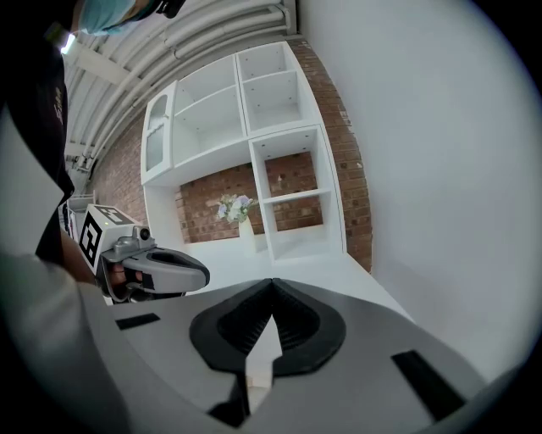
Input: distance camera point (268, 196)
Measure in inches.
Output: 26 inches
Input: How far is point (291, 214) from me, looking through this camera? Measure in inches.
Output: 31 inches
Input: Determine whether point (236, 186) is positioned at a distance of less than 41 inches from the camera.
Output: yes
Input: Point (265, 319) closer than point (295, 220)?
Output: yes
Input: Are the camera and point (247, 192) separated by more than 13 inches?
Output: yes
